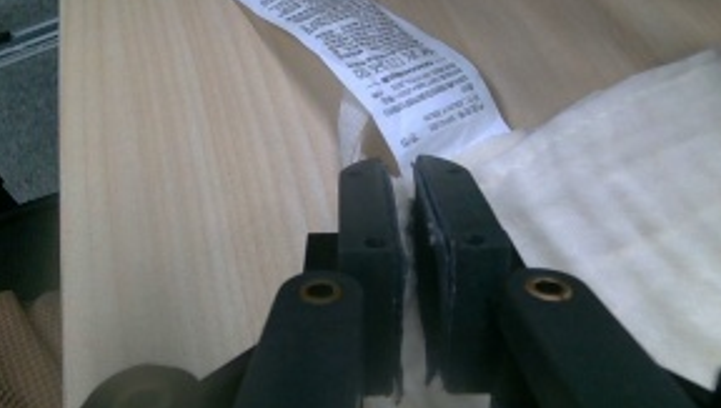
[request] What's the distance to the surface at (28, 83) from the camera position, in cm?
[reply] 107.0 centimetres
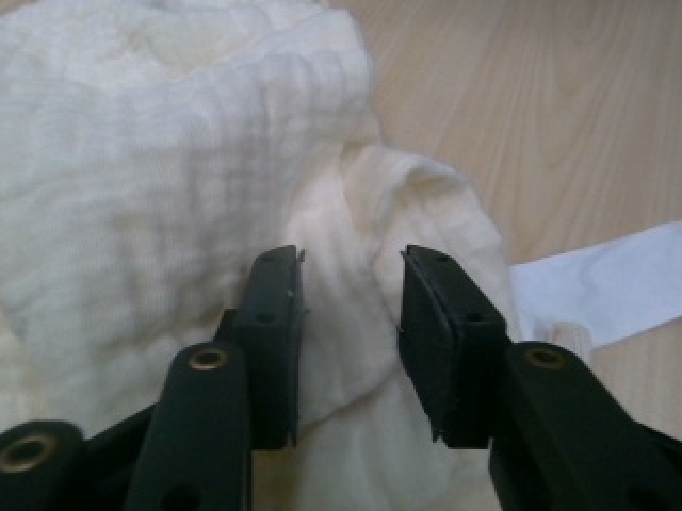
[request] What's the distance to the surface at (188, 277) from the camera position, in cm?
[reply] 9.4 centimetres
